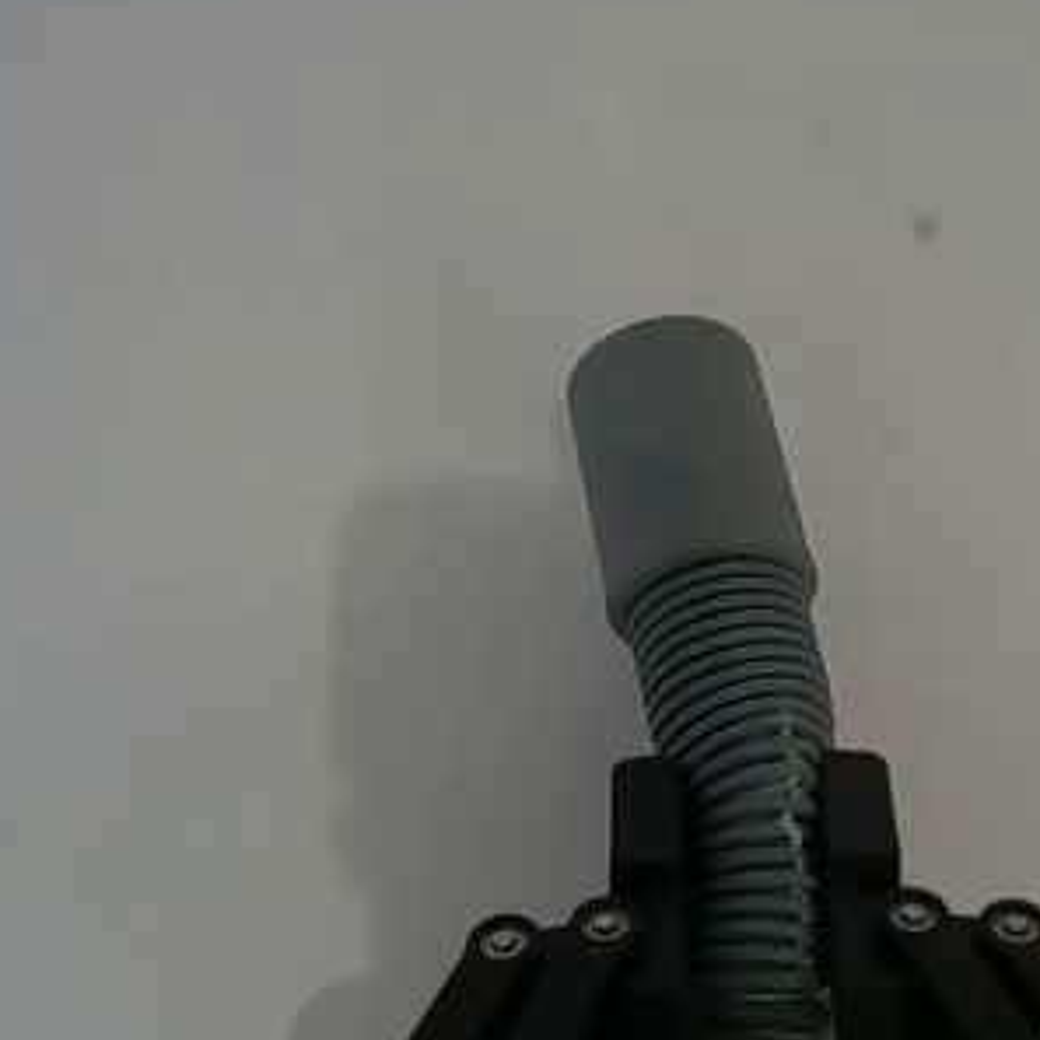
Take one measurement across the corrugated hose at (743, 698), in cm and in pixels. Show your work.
True span ≈ 2.4 cm
Edge pixels: (644, 715), (827, 684)
Span in pixels = √((827 − 644)² + (715 − 684)²) = 186 px
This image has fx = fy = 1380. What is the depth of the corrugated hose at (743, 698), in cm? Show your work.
Depth = focal length × true span / span in pixels = 1380 × 2.4 / 186 = 17.8 cm
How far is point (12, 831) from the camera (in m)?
0.181
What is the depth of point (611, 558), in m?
0.188
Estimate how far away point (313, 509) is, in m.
0.205
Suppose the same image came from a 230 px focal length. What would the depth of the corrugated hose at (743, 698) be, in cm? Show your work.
Depth = focal length × true span / span in pixels = 230 × 2.4 / 186 = 3.0 cm
